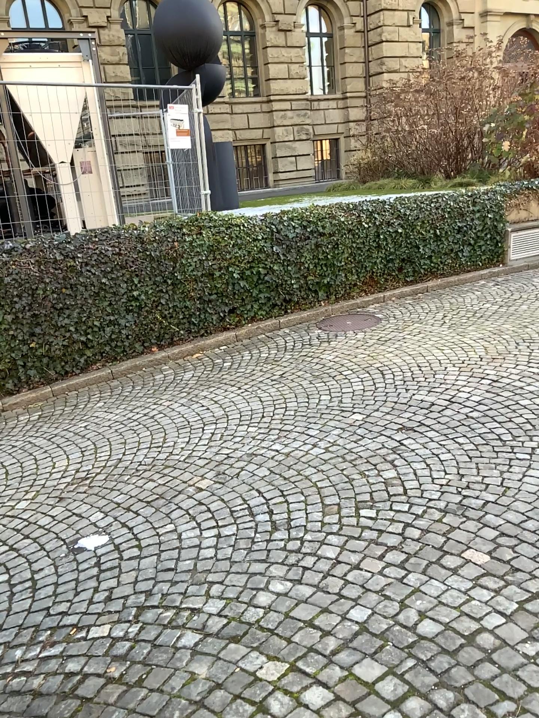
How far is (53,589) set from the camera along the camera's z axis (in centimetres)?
287

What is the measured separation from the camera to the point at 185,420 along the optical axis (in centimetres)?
486

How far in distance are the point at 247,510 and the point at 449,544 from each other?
1.12 m

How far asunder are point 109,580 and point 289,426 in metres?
1.92

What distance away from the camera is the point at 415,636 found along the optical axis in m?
2.17

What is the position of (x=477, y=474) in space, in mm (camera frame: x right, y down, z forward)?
(1181, 695, 3367)

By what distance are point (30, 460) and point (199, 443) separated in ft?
4.32

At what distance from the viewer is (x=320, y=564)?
2707 mm

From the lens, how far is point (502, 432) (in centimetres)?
389

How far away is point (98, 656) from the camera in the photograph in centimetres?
232

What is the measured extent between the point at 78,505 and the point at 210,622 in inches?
64.2

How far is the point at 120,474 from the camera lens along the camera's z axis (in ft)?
13.4

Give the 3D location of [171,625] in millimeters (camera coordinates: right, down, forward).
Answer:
(-396, 1120, 2430)

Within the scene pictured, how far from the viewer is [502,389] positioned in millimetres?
4559

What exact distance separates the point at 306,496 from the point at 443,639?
4.33 feet

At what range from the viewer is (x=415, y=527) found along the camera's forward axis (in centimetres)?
290

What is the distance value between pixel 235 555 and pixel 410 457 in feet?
4.45

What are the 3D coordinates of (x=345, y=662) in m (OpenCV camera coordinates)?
(0.27, 1.09, 2.09)
